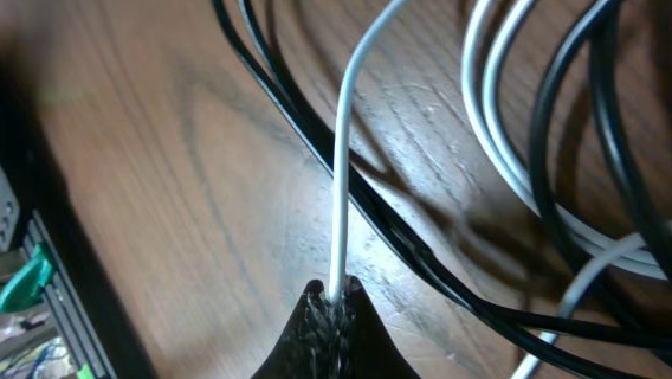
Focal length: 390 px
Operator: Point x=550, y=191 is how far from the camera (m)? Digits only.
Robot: 0.102
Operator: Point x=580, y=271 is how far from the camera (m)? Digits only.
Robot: 0.101
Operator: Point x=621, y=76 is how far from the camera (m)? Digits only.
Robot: 0.091
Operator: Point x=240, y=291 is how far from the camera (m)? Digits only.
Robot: 0.183
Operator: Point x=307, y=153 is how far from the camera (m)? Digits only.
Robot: 0.146
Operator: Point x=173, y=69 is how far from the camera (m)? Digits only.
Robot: 0.182
